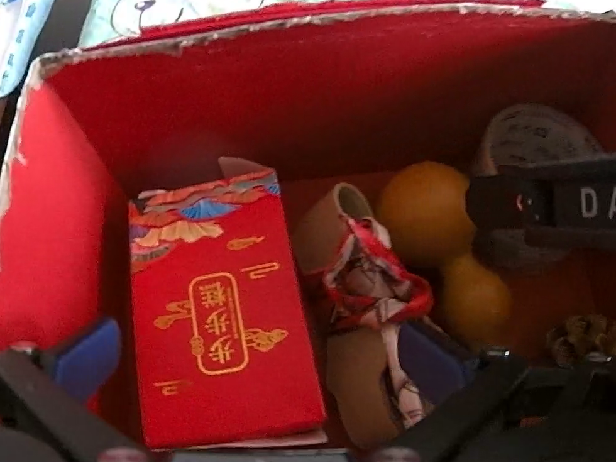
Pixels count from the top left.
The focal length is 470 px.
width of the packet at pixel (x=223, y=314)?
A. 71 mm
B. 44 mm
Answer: A.
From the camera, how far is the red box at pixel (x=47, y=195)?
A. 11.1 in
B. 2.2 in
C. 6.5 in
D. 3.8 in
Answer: C.
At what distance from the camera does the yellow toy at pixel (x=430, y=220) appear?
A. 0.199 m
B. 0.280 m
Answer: A.
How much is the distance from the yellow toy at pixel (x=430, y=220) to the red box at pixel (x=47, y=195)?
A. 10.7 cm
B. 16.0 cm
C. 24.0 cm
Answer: B.
